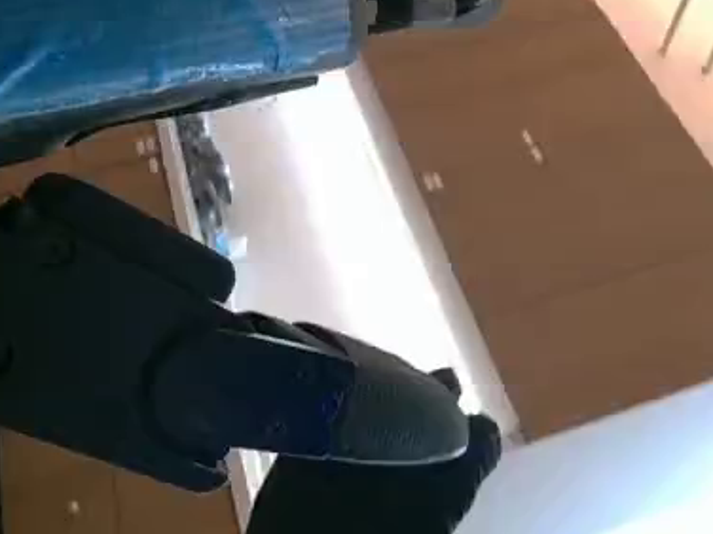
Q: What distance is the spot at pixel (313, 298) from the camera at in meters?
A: 2.6
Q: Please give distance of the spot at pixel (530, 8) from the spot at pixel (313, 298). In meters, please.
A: 1.5
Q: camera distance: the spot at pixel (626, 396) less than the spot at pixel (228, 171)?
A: Yep
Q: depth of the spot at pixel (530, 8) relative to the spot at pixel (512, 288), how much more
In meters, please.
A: 0.5
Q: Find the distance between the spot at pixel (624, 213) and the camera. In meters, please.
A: 2.5
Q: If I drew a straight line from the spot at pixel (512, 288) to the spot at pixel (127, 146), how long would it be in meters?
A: 1.4
